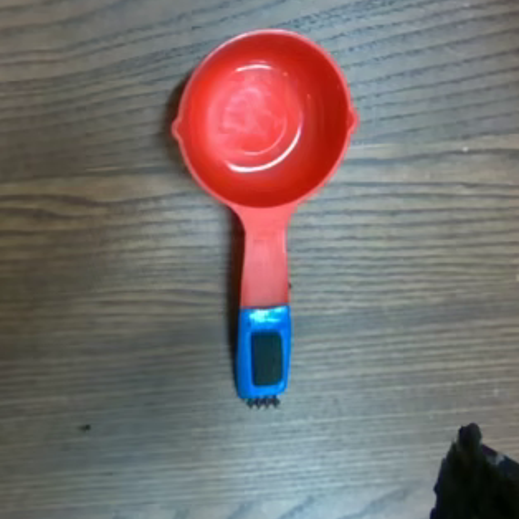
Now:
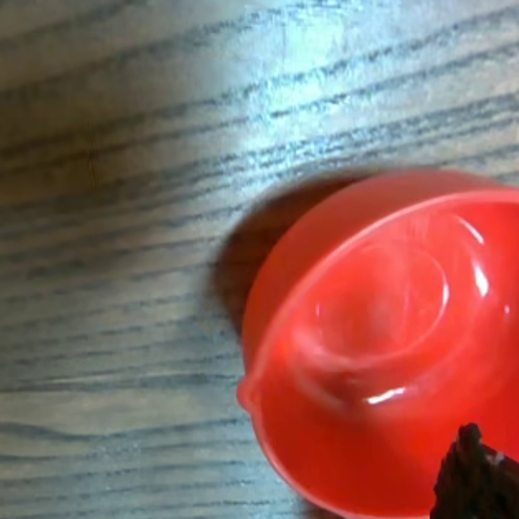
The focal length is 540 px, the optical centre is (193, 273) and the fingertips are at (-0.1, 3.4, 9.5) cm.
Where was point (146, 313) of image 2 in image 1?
[135, 131]
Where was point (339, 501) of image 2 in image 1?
[230, 198]
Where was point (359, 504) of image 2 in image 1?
[241, 202]
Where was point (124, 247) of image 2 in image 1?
[120, 95]
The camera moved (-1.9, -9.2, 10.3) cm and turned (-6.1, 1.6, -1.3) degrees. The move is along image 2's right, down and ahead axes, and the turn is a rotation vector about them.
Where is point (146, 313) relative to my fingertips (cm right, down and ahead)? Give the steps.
Same point in image 1: (135, 131)
Lens distortion: small
With the camera's turn undone = (135, 131) rotated by (6.1, -1.6, 1.3) degrees = (121, 65)
Parallax in y = 65 − 313 = -248 px
Pixels from centre = 65 − 273 = -208 px
Depth = (focal length × move down − pixels from centre × move ahead) / parallax = (540 × (-9.2) − (-208) × 10.3) / (-248) = (-4968 − (-2142.4)) / (-248) = -2825.6 / (-248) = 11.4 cm
Right of the camera = (x − centre x) × depth / focal length = (146 − 193) × 11.4 / 540 = -1.0 cm
Down from the camera = (y − centre y) × depth / focal length = (313 − 273) × 11.4 / 540 = 0.8 cm
From the fingertips = (right, down, depth) − fingertips = (-1.0, 0.8, 11.4) − (-0.1, 3.4, 9.5) = (-0.9, -2.6, 1.9) cm
If I closed now, would that point be between the fingertips? no
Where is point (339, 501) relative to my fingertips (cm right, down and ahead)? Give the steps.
Same point in image 1: (230, 198)
Lens distortion: small
With the camera's turn undone = (230, 198) rotated by (6.1, -1.6, 1.3) degrees = (218, 139)
Parallax in y = 139 − 501 = -362 px
Pixels from centre = 139 − 273 = -134 px
Depth = (focal length × move down − pixels from centre × move ahead) / parallax = (540 × (-9.2) − (-134) × 10.3) / (-362) = (-4968 − (-1380.2)) / (-362) = -3587.8 / (-362) = 9.9 cm
Right of the camera = (x − centre x) × depth / focal length = (339 − 193) × 9.9 / 540 = 2.7 cm
Down from the camera = (y − centre y) × depth / focal length = (501 − 273) × 9.9 / 540 = 4.2 cm
From the fingertips = (right, down, depth) − fingertips = (2.7, 4.2, 9.9) − (-0.1, 3.4, 9.5) = (2.8, 0.8, 0.4) cm
If I closed now, would that point be between the fingertips? maybe
